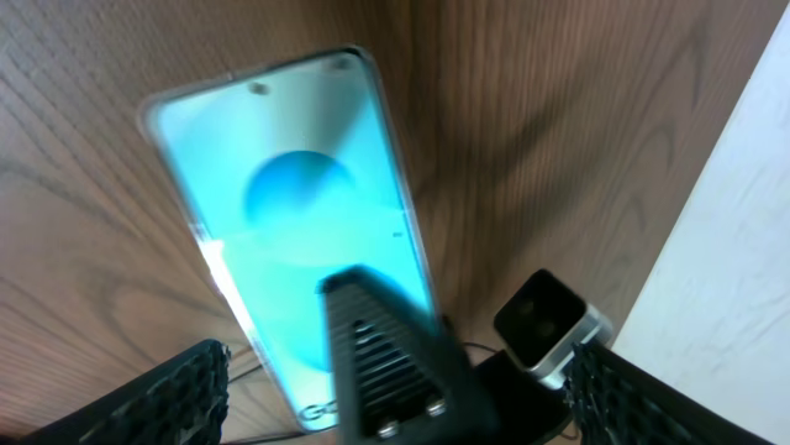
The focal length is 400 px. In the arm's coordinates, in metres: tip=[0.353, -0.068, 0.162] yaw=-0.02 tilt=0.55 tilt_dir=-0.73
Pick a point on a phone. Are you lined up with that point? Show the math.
Phone: pixel (273, 136)
Going straight down, the gripper lands at: (321, 211)
Gap right in the picture: about -0.008 m
Gap up in the picture: about 0.023 m
Picture right, in the arm's axes = (cos(yaw), sin(yaw)) = (cos(-0.02), sin(-0.02)) = (1.000, -0.020)
Picture up, in the arm's axes = (-sin(yaw), cos(yaw)) = (0.020, 1.000)
Move = gap right * picture right + gap up * picture up = -0.008 * (1.000, -0.020) + 0.023 * (0.020, 1.000) = (-0.008, 0.023) m
Target = tip + move = (0.353, -0.068) + (-0.008, 0.023) = (0.345, -0.045) m
Length of the move = sqrt((-0.008)^2 + 0.023^2) = 0.024 m
Lined up (within 0.02 m)? 0.024 >= 0.02, so no
